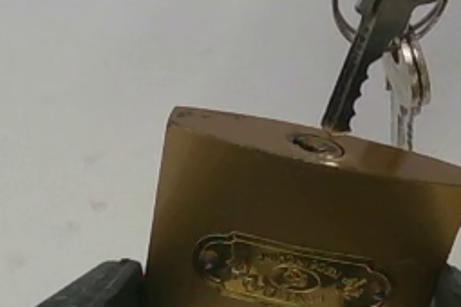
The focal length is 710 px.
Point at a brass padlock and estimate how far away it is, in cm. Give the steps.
Location: (302, 241)
Edges: (154, 214), (439, 275)
Size in pixels = √((439 − 154)² + (275 − 214)²) = 291 px
True size ≈ 5.4 cm
Distance = focal length × true size ÷ size in pixels = 710 × 5.4 ÷ 291 = 13.2 cm
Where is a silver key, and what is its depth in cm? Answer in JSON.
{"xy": [405, 69], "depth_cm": 13.6}
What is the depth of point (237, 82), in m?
0.384
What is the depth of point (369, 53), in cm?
12.9
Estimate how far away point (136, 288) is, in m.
0.141
